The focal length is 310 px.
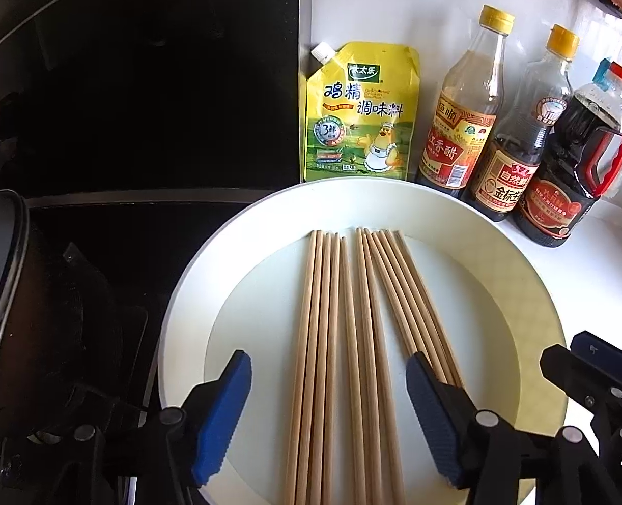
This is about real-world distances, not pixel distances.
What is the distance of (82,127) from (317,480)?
43.9 cm

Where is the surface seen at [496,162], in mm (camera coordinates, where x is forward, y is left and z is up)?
(294, -204, 105)

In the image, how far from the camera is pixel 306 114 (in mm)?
329

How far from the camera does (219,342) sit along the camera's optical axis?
230 millimetres

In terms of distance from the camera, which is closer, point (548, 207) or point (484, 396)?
point (484, 396)

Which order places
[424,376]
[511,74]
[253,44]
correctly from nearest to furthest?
[424,376] < [253,44] < [511,74]

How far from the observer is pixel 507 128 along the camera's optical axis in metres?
0.27

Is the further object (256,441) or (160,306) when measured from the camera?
(160,306)

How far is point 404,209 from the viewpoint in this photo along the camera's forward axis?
0.28 metres

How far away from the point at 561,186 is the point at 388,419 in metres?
0.31

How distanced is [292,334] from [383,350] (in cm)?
7.1

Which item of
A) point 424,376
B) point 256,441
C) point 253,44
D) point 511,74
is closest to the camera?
point 424,376

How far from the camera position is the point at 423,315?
0.796 feet

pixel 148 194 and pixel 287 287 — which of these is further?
pixel 148 194

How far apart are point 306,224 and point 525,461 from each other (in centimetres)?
24.9

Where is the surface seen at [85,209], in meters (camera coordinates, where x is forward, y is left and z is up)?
(0.363, 0.326, 0.068)

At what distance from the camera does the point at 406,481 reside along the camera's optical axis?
6.49 inches

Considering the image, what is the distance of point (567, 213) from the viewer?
278mm

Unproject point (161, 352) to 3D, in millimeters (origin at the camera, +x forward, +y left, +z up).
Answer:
(167, 92, -59)

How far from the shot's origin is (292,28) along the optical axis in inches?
8.22

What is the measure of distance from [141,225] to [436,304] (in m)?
0.34

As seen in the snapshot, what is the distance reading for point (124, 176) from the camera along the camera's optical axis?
35.0cm

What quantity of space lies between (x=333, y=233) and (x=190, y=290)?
0.14 m
